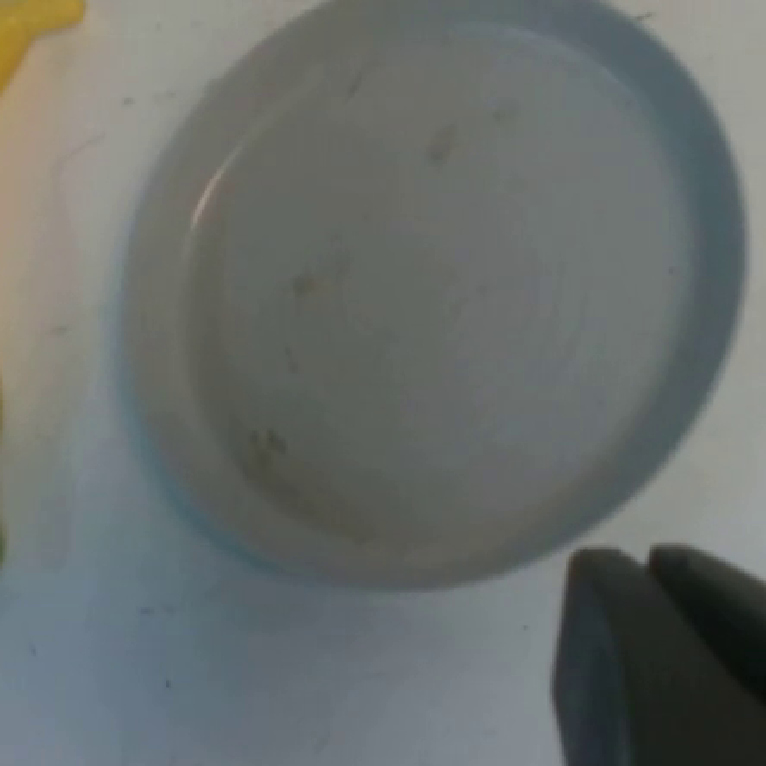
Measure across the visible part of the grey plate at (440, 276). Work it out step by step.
Real span ≈ 19.3 cm
Opposite edges: (121, 295), (740, 295)
Span in pixels = 740 − 121 = 619 px
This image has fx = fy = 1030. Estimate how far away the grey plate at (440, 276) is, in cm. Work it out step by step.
Depth = focal length × real span ÷ span in pixels = 1030 × 19.3 ÷ 619 = 32.1 cm
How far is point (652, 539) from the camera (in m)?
0.278
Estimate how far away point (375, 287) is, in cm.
32.4
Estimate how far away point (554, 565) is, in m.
0.288
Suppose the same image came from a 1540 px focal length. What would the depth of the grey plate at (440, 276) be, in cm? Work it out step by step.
Depth = focal length × real span ÷ span in pixels = 1540 × 19.3 ÷ 619 = 48.0 cm
